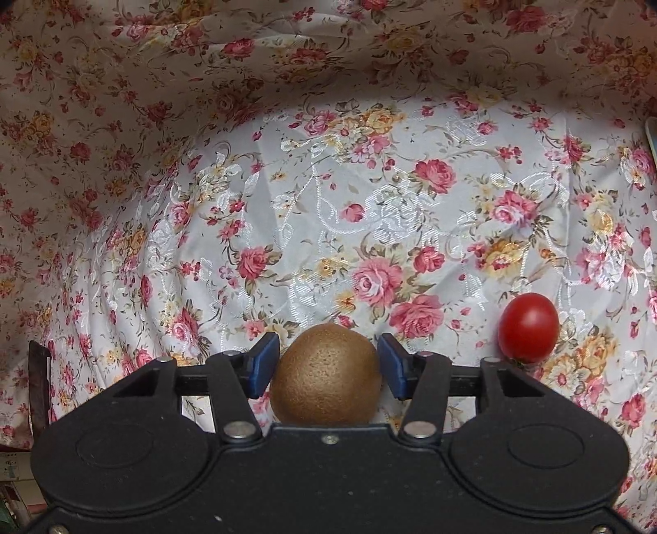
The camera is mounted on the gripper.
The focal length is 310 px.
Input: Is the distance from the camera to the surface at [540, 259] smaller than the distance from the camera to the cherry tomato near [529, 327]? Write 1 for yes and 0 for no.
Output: 0
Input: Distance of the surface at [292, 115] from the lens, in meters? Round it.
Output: 0.22
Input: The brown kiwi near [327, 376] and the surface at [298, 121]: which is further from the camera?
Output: surface at [298, 121]
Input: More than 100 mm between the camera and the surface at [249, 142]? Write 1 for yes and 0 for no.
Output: 1
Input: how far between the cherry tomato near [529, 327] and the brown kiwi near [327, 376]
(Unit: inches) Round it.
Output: 4
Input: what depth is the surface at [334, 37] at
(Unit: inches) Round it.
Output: 7
